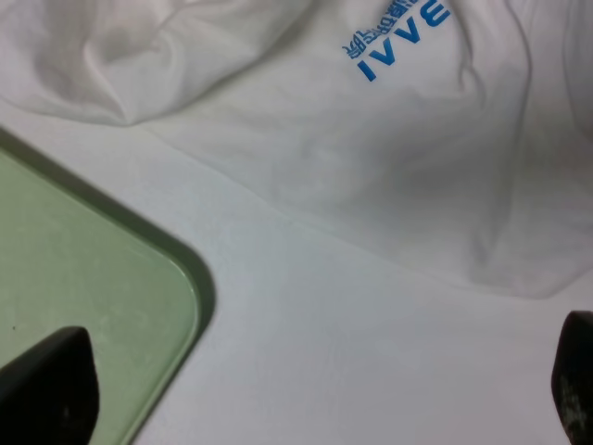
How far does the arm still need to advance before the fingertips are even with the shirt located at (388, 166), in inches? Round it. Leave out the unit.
7
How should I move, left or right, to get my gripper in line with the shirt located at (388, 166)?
right
